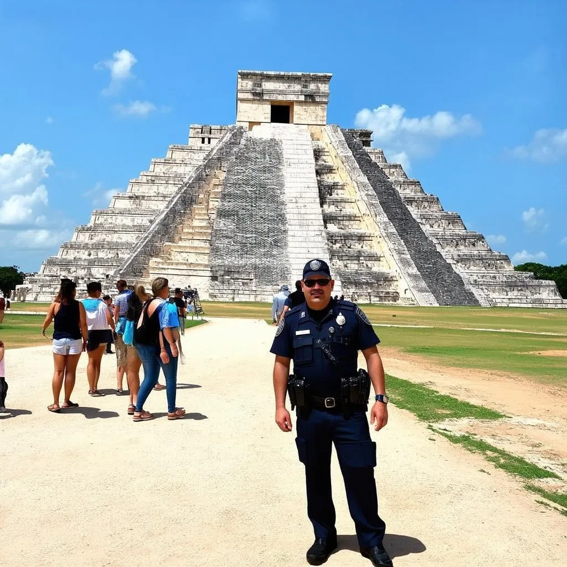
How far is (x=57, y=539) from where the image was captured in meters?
3.60

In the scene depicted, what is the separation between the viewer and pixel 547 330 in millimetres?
19578

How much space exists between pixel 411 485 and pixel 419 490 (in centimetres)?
12

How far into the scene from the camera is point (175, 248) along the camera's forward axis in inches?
1235

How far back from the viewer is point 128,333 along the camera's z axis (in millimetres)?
7332

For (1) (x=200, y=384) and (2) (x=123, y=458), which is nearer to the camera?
(2) (x=123, y=458)

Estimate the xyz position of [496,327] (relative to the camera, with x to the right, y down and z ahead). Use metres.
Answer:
(6.36, 1.32, 19.98)

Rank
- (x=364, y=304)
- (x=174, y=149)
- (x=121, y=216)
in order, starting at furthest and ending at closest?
(x=174, y=149) > (x=121, y=216) > (x=364, y=304)

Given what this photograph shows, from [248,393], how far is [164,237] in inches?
954

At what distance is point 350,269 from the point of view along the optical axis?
30.8m

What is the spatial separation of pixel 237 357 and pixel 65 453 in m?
6.29

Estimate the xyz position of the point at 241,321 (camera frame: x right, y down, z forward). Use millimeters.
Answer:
(-1193, 1099, 19094)

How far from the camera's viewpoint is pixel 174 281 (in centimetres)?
2930

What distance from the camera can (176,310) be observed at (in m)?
6.75

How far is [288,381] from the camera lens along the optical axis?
3697 millimetres

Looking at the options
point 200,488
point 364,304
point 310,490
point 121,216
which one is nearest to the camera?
point 310,490

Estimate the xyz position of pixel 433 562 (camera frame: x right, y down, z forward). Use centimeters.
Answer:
(75, 140, 335)

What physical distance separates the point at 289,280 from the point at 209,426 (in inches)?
891

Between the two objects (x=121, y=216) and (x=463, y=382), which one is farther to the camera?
(x=121, y=216)

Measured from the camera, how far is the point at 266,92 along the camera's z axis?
43469 millimetres

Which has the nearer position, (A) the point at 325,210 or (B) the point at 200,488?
(B) the point at 200,488

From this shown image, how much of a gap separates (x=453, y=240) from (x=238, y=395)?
95.7 feet

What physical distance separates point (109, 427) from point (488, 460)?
11.3ft
